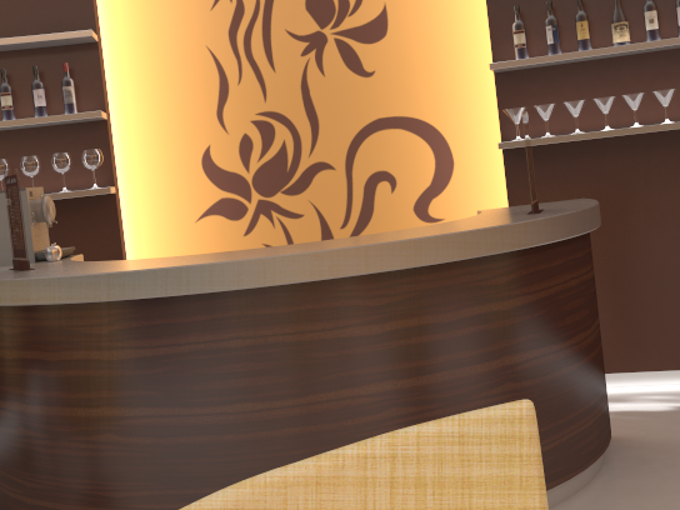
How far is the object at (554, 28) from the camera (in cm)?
587.3
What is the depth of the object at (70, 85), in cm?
618.4
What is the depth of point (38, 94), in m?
6.130
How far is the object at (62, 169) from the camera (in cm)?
618.9
